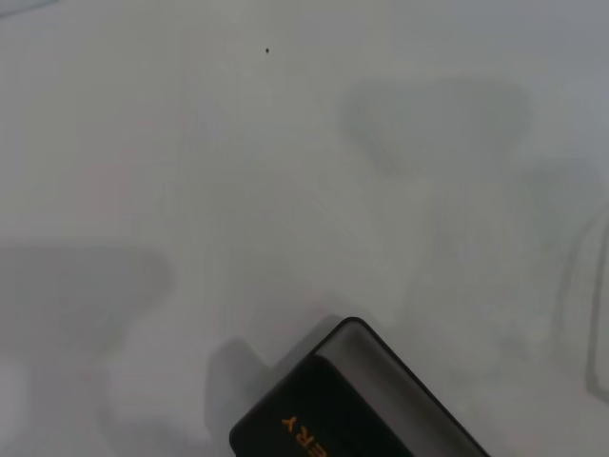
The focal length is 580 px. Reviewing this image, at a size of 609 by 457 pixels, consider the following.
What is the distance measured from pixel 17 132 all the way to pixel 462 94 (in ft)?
0.784

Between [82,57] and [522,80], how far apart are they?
248 mm

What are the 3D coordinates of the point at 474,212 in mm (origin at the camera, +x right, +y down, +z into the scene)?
(94, -10, 312)

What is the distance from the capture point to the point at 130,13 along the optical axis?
318mm

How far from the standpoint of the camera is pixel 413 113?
326 millimetres

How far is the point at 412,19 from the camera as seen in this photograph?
1.136 feet

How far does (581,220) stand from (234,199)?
0.190m

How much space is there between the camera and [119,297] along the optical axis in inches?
10.63

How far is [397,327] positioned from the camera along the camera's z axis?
11.23 inches

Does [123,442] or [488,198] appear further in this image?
[488,198]

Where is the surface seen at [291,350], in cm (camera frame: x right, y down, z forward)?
(-0.3, 5.6, 27.3)

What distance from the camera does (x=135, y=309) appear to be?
269 millimetres

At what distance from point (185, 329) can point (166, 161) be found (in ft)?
0.283

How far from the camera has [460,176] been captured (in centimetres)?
31.8

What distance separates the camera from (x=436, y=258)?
0.985 ft

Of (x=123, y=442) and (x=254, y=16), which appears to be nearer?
(x=123, y=442)

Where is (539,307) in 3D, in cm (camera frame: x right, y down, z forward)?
(12.4, 3.9, 30.0)

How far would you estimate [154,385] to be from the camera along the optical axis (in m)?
0.260

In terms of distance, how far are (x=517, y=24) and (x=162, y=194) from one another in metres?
0.238

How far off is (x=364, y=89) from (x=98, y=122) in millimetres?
144
